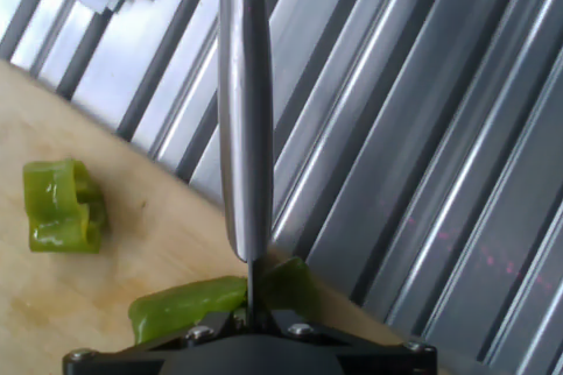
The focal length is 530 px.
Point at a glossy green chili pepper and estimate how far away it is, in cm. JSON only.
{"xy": [64, 204], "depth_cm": 25.5}
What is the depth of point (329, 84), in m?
0.30
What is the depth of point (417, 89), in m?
0.30
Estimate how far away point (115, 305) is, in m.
0.28
